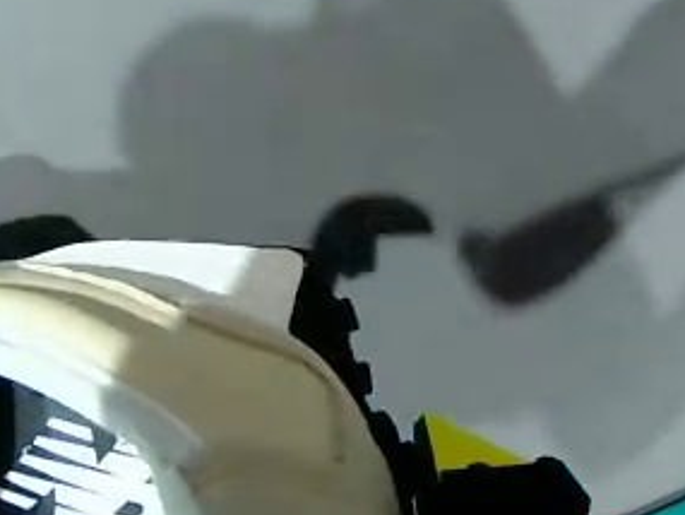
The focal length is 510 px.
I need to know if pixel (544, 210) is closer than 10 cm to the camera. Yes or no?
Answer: No
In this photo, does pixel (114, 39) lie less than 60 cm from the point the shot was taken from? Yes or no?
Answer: Yes
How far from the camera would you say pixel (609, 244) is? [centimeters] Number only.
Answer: 27.4
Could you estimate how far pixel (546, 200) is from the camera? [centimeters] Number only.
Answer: 26.8
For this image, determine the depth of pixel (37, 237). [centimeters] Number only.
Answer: 25.4
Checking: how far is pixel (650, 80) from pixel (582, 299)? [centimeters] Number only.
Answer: 14.5
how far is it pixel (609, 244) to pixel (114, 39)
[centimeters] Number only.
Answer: 30.8
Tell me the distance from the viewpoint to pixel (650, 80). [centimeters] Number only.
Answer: 26.0
